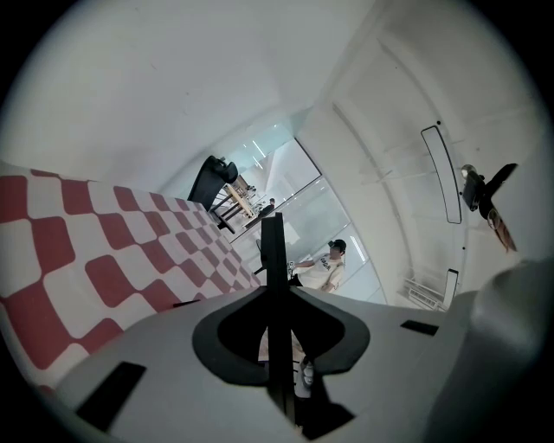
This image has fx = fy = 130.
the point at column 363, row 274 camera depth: 2620 millimetres.
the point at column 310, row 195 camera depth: 2353 millimetres.
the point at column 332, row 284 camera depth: 1759 millimetres.
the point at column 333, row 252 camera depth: 1820 millimetres.
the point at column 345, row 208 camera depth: 2395 millimetres.
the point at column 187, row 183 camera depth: 1408 millimetres.
